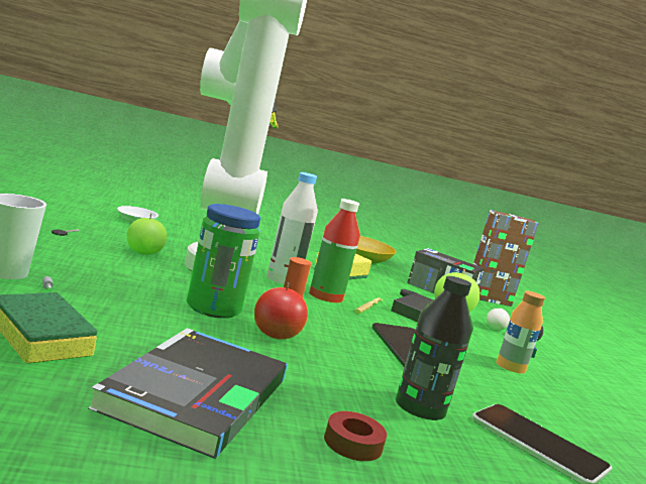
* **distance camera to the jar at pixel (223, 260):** 0.85 m
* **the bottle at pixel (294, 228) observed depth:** 1.08 m
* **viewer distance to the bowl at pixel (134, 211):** 1.29 m
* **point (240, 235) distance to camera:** 0.85 m
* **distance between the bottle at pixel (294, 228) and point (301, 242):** 0.03 m
